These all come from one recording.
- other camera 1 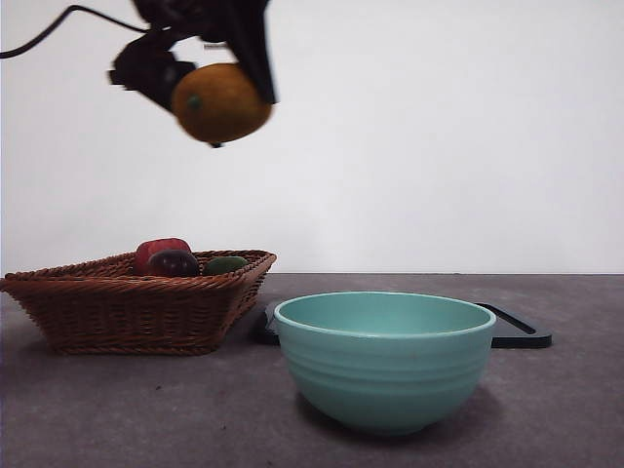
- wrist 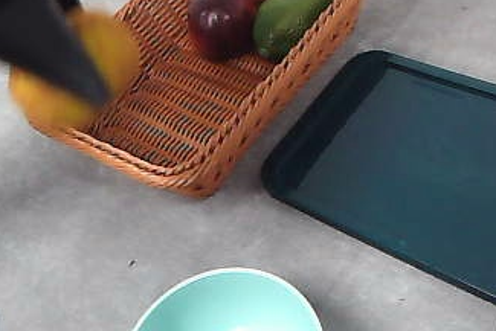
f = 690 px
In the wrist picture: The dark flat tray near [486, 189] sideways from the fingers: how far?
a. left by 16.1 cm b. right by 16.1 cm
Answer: b
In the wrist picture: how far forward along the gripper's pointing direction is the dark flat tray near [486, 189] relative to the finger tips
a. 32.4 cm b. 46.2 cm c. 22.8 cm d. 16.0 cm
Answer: a
